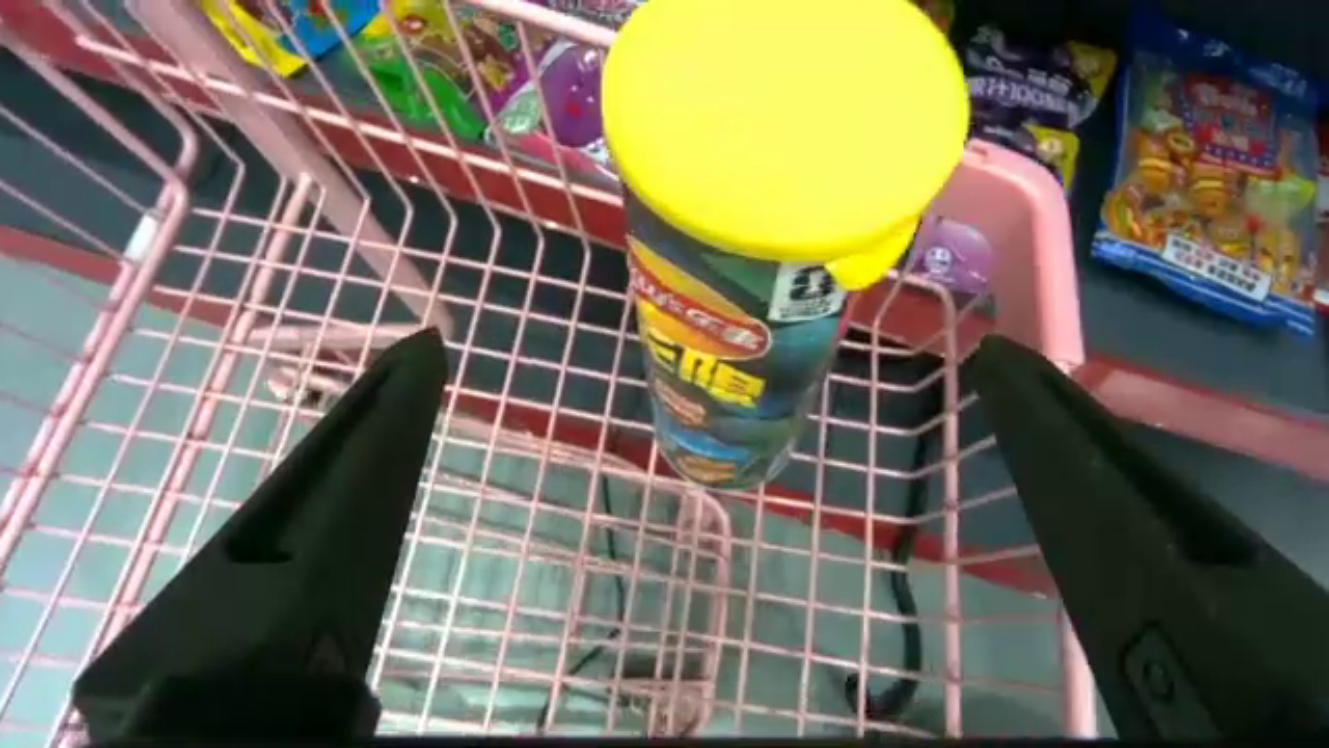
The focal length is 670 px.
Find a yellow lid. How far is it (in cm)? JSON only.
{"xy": [785, 104], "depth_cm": 12.5}
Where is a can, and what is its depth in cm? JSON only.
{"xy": [781, 185], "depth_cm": 12.0}
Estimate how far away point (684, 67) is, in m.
0.128
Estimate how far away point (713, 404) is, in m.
0.200
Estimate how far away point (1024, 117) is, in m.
0.504
